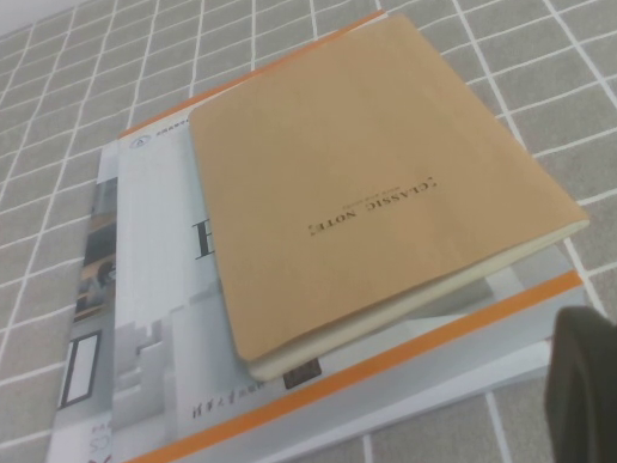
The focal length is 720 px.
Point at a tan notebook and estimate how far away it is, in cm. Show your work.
Position in the image: (366, 187)
Edge pixels: (217, 251), (493, 116)
Span in the image = sqrt((493 - 217)^2 + (251 - 116)^2) = 307 px
Real span: about 14.4 cm
Depth = focal length * real span / span in the image = 720 * 14.4 / 307 = 33.8 cm
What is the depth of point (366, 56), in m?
0.42
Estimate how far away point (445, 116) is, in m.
0.35
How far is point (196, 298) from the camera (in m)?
0.34
